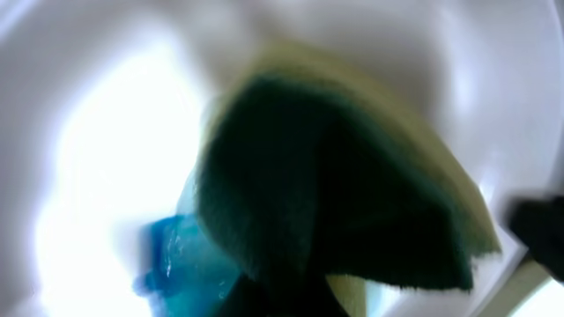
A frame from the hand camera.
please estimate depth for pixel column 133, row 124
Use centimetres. Around 7.2 cm.
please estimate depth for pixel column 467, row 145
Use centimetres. Around 11.4 cm.
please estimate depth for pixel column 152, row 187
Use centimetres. Around 8.0 cm.
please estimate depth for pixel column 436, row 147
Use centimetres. Around 11.0 cm.
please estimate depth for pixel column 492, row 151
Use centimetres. Around 12.1 cm.
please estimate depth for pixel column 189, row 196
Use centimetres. Around 8.3 cm.
